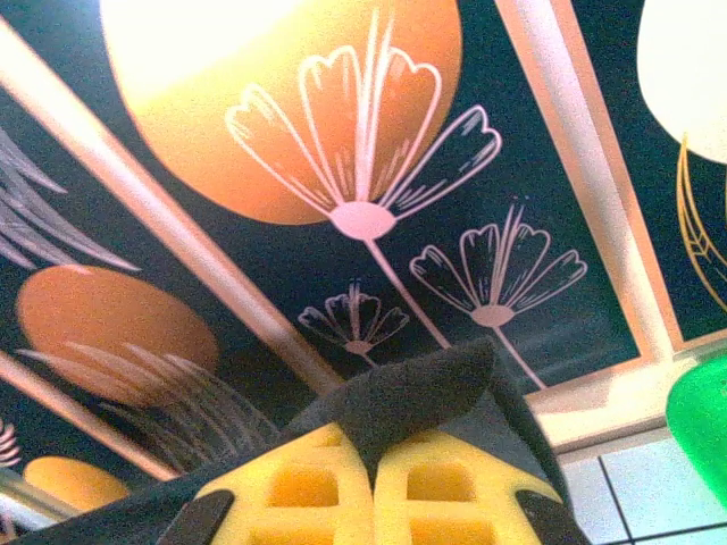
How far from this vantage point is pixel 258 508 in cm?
6.0

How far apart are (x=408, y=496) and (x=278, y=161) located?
1.150 ft

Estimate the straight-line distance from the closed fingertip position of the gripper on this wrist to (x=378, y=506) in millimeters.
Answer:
30

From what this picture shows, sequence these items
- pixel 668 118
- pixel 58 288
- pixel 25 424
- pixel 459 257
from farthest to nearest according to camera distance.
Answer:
pixel 25 424 > pixel 58 288 > pixel 459 257 > pixel 668 118

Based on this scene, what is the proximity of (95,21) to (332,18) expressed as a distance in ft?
0.57

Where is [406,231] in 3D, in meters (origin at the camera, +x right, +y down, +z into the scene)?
(0.039, -0.042, 0.412)

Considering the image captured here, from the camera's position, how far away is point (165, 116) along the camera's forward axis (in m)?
0.36

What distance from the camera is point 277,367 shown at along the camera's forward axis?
1.746 feet

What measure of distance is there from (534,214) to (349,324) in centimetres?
21.6

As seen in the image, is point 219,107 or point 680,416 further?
point 680,416

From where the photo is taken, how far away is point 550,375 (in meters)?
0.51

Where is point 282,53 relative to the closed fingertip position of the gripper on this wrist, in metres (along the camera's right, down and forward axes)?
(-0.062, -0.200, 0.237)

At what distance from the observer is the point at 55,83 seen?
0.35 metres

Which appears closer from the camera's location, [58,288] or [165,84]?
[165,84]

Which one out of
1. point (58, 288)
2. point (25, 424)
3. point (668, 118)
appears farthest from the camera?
point (25, 424)

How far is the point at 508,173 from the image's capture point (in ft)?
1.23

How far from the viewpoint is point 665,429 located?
1.715ft

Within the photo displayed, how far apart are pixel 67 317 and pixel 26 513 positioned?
472mm

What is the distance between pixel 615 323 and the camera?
1.507ft

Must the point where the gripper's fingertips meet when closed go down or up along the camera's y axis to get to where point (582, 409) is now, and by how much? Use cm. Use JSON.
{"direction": "down", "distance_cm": 12.4}

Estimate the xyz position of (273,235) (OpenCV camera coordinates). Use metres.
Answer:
(-0.085, -0.040, 0.425)

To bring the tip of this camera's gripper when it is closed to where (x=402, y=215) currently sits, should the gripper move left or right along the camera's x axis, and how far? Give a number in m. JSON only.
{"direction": "right", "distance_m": 0.033}

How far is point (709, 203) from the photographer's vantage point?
0.38 m

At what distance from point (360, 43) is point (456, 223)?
0.17 metres

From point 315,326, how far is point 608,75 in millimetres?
348

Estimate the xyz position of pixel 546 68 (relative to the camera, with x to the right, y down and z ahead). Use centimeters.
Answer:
(13.4, -15.2, 32.5)
